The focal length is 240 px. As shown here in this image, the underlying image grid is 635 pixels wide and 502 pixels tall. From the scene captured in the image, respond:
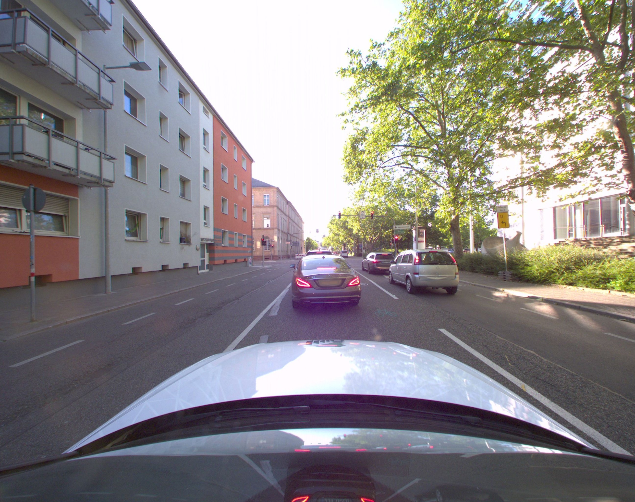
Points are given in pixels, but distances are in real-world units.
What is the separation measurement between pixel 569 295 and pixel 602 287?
1392 millimetres

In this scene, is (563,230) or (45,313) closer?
(45,313)

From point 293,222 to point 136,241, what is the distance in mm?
55227

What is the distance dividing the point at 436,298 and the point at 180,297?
8.99 metres

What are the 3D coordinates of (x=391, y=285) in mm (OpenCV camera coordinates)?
(3015, 1555, 10282)

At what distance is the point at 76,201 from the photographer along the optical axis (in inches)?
326

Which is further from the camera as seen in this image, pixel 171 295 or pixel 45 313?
pixel 171 295

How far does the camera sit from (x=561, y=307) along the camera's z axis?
21.2 feet

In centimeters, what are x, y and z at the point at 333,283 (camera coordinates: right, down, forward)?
(28, 82, 588)

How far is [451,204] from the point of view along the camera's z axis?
1501cm

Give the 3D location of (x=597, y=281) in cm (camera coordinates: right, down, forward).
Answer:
(899, 104, 774)

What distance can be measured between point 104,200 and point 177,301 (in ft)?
16.8

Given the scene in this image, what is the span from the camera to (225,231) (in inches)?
822

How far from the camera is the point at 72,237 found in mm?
7954

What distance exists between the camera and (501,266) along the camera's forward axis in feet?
38.5

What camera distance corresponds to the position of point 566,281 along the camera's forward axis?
28.5 ft

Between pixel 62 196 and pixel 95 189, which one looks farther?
pixel 95 189

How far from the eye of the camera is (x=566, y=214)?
73.9 feet

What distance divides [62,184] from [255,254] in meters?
37.2

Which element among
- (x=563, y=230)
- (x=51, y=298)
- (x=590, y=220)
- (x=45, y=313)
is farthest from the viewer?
(x=563, y=230)

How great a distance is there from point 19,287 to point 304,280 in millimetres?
8229

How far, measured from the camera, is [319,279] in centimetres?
578

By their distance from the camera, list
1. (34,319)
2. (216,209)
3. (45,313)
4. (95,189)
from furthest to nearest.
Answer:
(216,209) → (95,189) → (45,313) → (34,319)
